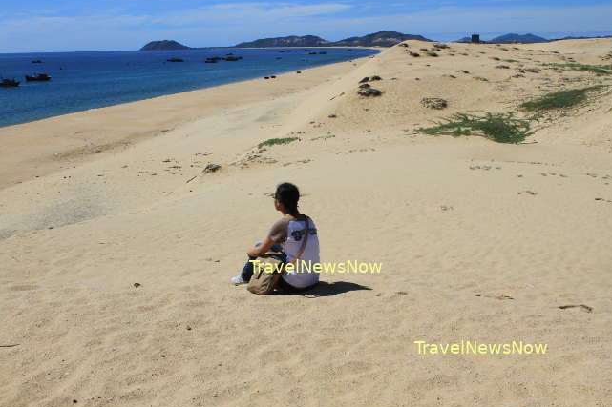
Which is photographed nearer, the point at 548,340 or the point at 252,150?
the point at 548,340

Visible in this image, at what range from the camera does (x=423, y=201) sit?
11.3m

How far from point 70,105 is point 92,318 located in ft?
142

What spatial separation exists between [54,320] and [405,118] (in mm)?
20456

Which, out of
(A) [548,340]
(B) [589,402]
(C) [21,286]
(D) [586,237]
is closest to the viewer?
(B) [589,402]

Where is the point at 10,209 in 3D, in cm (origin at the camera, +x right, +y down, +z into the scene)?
(-852, 17, 1489)

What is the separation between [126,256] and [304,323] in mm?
4719

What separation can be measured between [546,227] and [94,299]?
26.2 ft

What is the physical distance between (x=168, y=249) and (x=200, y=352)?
4.91 m

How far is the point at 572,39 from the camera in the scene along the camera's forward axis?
6311 centimetres

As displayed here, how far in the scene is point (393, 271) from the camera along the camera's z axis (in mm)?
7294

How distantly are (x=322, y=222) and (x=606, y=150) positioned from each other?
41.6 feet

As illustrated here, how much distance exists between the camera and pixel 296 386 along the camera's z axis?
376 centimetres

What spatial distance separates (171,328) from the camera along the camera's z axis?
15.6ft

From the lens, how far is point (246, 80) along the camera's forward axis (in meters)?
63.0

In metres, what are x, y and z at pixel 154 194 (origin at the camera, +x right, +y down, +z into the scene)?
(-4.65, -0.26, 15.71)

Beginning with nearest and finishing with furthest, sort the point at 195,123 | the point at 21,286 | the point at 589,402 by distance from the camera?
the point at 589,402, the point at 21,286, the point at 195,123

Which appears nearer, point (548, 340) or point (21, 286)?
point (548, 340)

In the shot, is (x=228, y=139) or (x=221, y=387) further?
(x=228, y=139)

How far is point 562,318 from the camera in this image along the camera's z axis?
4.97 m

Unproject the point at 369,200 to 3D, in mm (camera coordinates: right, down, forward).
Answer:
(1437, -65, 11576)

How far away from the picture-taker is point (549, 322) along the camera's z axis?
482 cm

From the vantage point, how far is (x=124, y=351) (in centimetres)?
433
